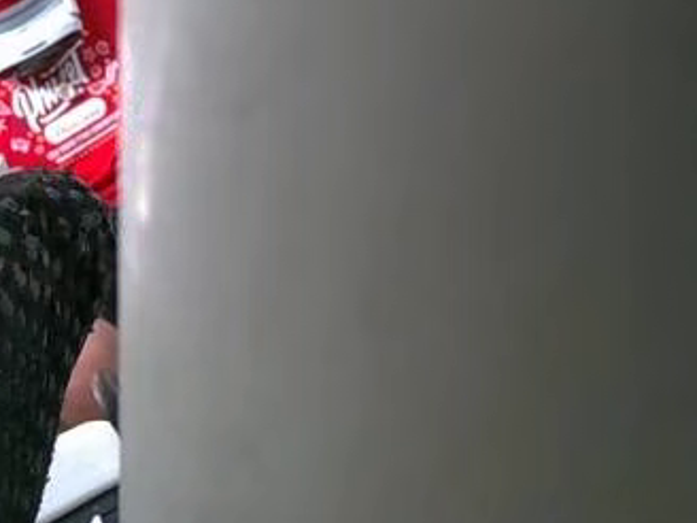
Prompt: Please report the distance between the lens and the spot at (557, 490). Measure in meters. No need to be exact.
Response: The spot at (557, 490) sits about 0.06 meters away.

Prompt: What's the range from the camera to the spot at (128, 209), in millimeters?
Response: 59 millimeters or so.

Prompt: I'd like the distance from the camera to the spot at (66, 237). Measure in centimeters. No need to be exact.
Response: 8 centimeters.

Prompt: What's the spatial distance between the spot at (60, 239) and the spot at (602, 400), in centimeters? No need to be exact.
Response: 5 centimeters or so.

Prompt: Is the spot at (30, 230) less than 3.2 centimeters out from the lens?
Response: nope

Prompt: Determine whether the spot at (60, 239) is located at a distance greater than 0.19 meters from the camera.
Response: nope

